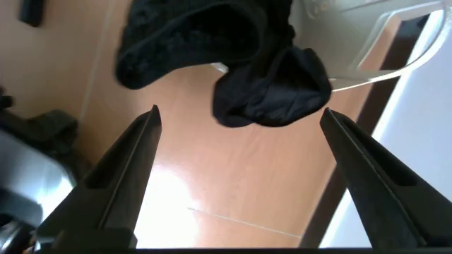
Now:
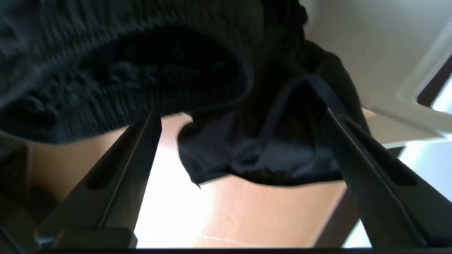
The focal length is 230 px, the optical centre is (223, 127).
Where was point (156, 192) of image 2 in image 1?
[174, 171]
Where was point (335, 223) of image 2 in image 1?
[325, 202]
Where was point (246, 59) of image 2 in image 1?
[260, 28]
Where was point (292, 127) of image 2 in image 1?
[285, 76]
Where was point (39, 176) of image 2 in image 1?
[79, 152]
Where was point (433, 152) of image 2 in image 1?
[393, 131]
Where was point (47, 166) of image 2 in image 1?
[87, 144]
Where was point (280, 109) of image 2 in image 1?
[278, 64]
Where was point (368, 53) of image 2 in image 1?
[334, 48]
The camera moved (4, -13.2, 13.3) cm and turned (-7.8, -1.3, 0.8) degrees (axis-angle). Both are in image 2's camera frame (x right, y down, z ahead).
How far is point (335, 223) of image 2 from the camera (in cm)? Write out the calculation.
Same point in image 1: (325, 202)
Lens distortion: small
With the camera's turn undone = (325, 202) rotated by (7.8, 1.3, -0.8) degrees = (329, 168)
Disparity in y = 168 - 223 = -55 px
Pixels from centre = 168 - 127 = 41 px
Depth = (focal length * move down - pixels from centre * move ahead) / disparity = (230 * (-13.2) - 41 * 13.3) / (-55) = (-3036 - 545.3) / (-55) = -3581.3 / (-55) = 65.1 cm
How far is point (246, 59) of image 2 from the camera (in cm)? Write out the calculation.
Same point in image 1: (260, 28)
Lens distortion: small
With the camera's turn undone = (260, 28) rotated by (7.8, 1.3, -0.8) degrees = (267, -13)
Disparity in y = -13 - 59 = -72 px
Pixels from centre = -13 - 127 = -140 px
Depth = (focal length * move down - pixels from centre * move ahead) / disparity = (230 * (-13.2) - (-140) * 13.3) / (-72) = (-3036 - (-1862)) / (-72) = -1174 / (-72) = 16.3 cm
